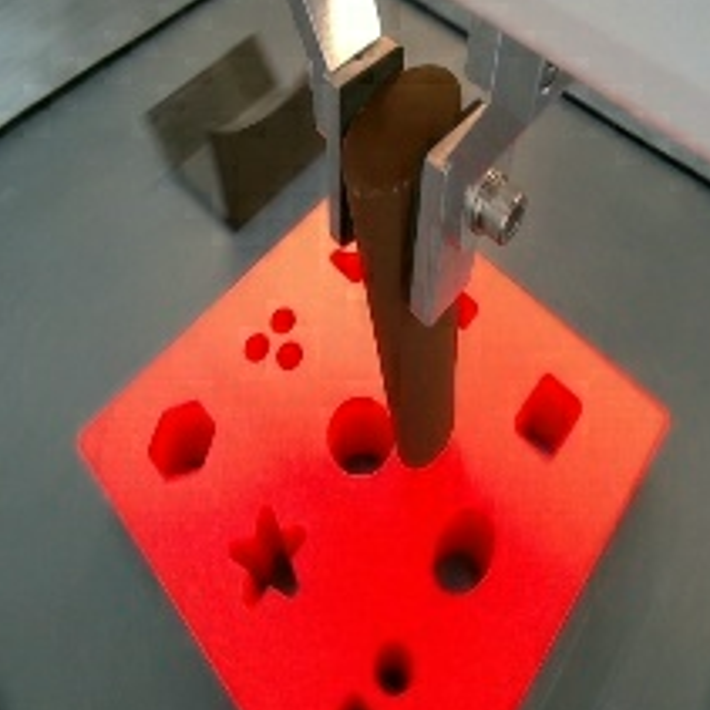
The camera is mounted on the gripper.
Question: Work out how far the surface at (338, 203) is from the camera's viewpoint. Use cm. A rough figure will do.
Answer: It's roughly 14 centimeters from the lens.

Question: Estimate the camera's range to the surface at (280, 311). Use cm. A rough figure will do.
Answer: The depth is 32 centimeters.

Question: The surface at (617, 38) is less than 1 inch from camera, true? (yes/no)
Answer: No

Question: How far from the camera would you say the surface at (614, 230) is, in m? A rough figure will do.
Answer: Roughly 0.41 meters from the viewpoint.

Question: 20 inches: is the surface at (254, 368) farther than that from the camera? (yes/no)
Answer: No

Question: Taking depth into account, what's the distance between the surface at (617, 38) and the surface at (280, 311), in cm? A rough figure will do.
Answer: Roughly 27 centimeters.

